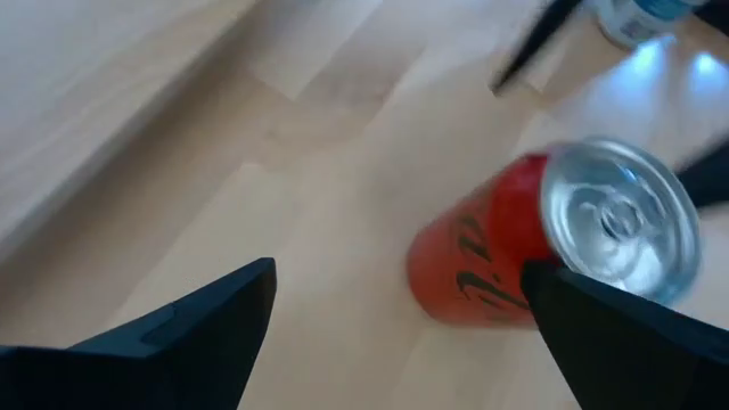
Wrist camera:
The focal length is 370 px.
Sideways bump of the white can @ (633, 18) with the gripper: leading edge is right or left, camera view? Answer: right
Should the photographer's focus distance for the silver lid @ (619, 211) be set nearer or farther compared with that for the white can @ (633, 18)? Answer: nearer
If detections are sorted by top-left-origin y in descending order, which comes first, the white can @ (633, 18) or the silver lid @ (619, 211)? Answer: the silver lid
